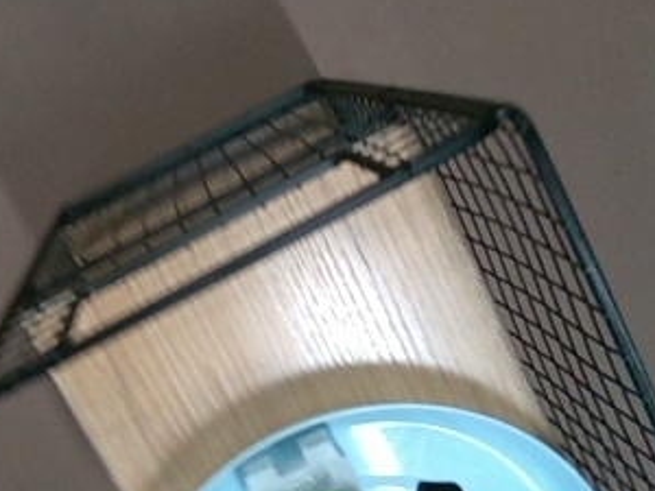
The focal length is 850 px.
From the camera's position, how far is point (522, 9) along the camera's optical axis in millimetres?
461

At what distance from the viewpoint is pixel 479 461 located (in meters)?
0.322

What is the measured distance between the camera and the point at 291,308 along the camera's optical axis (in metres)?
0.306

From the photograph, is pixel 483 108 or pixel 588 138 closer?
pixel 483 108

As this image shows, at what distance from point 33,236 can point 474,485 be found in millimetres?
253

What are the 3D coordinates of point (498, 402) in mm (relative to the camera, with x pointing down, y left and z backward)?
(58, -62, -328)

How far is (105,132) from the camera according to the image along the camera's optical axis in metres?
0.430

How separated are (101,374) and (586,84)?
0.315 metres

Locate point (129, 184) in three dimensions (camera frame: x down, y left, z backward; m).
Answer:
(-0.032, 0.104, -0.435)

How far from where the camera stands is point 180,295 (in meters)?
0.207

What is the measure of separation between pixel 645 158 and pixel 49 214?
1.080ft

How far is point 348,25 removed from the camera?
44.4 cm

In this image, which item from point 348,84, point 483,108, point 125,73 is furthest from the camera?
point 125,73

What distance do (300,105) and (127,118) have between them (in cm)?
9.0

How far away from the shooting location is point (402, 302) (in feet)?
1.025

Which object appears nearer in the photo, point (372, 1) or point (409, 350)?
point (409, 350)

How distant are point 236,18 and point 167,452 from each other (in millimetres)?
230

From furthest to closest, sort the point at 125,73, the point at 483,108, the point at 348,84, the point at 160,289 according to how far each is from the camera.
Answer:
the point at 125,73, the point at 348,84, the point at 160,289, the point at 483,108

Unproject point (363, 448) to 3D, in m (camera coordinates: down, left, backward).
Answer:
(0.073, -0.012, -0.315)

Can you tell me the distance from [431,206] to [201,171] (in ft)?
0.488

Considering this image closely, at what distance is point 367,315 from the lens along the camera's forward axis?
31.1 cm

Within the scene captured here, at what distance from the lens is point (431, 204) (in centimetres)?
30.6

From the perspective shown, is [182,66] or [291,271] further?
[182,66]
